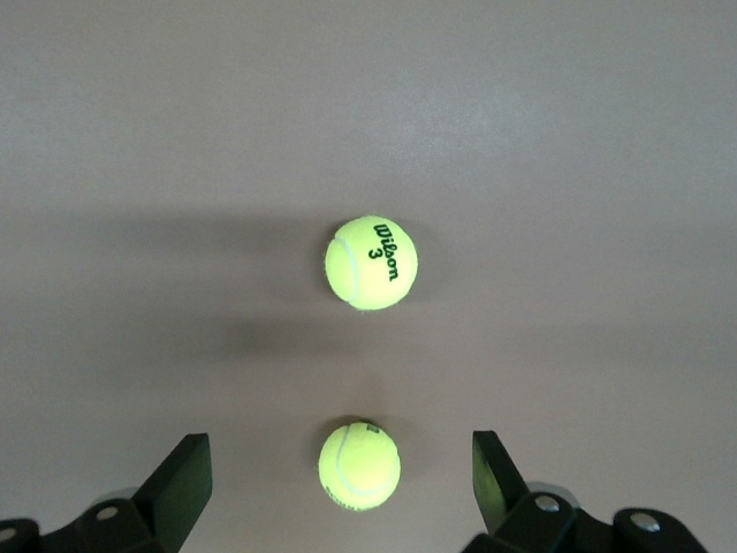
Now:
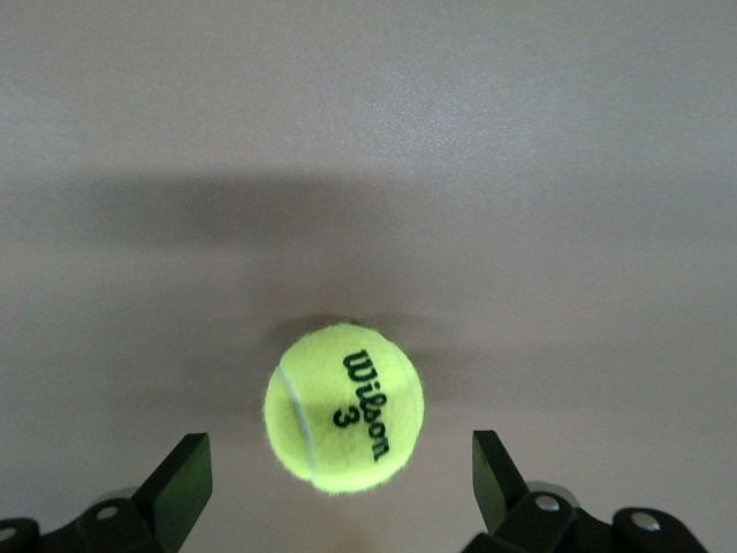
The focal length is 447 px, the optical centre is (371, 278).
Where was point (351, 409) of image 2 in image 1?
[378, 249]
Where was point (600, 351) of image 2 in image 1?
[527, 245]
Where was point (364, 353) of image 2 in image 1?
[385, 225]
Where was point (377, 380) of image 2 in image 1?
[392, 238]
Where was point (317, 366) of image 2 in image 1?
[359, 230]
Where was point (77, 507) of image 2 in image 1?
[195, 339]
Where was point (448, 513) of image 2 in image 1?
[432, 353]
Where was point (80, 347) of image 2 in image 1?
[208, 230]
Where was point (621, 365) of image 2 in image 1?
[540, 254]
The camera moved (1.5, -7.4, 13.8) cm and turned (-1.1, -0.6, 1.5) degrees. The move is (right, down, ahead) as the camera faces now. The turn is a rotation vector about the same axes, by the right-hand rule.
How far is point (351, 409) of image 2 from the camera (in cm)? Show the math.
Match in image 1: (378, 249)
Lens distortion: small
Corrected for the turn = (378, 249) rotated by (1.1, 0.6, -1.5) degrees = (382, 240)
Shift in y = 240 - 409 = -169 px
Pixels from centre = 240 - 278 = -38 px
Depth = (focal length · move down - pixels from centre · move ahead) / shift = (447 · (-7.4) - (-38) · 13.8) / (-169) = (-3307.8 - (-524.4)) / (-169) = -2783.4 / (-169) = 16.5 cm
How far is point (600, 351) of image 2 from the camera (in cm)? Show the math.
Match in image 1: (527, 245)
Lens distortion: small
Corrected for the turn = (527, 245) rotated by (1.1, 0.6, -1.5) degrees = (532, 232)
Shift in y = 232 - 351 = -119 px
Pixels from centre = 232 - 278 = -46 px
Depth = (focal length · move down - pixels from centre · move ahead) / shift = (447 · (-7.4) - (-46) · 13.8) / (-119) = (-3307.8 - (-634.8)) / (-119) = -2673 / (-119) = 22.5 cm
